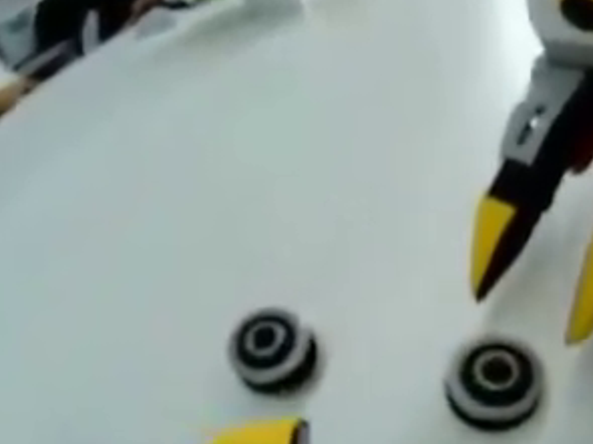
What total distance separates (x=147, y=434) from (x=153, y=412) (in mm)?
13

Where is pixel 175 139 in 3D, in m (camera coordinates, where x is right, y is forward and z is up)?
(-0.131, 0.433, 0.083)

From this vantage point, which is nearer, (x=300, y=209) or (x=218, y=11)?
(x=300, y=209)

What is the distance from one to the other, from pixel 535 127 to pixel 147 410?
24.9 cm

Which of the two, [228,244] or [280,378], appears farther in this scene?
[228,244]

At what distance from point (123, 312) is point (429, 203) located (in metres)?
0.217

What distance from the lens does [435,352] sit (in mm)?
190

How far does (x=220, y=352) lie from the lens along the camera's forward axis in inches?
8.90

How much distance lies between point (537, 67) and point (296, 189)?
185 mm

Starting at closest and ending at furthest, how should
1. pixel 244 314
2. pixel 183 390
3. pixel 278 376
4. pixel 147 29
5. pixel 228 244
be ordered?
pixel 278 376, pixel 183 390, pixel 244 314, pixel 228 244, pixel 147 29

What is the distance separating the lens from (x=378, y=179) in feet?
0.976

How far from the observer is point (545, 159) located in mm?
173

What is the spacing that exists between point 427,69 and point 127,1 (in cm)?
194.0

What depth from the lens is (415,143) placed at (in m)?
0.320

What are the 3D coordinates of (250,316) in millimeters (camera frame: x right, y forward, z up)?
(-25, 214, -47)

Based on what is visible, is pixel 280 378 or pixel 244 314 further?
pixel 244 314

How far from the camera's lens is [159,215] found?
1.105 feet

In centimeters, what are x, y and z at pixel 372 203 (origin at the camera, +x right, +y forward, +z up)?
(5.1, 28.1, 1.2)

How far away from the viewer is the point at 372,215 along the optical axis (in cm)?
27.2

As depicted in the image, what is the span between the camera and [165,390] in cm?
21.6

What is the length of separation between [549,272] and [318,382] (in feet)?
0.451

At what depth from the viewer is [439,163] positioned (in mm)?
295

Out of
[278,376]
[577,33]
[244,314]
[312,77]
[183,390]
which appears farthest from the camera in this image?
[312,77]
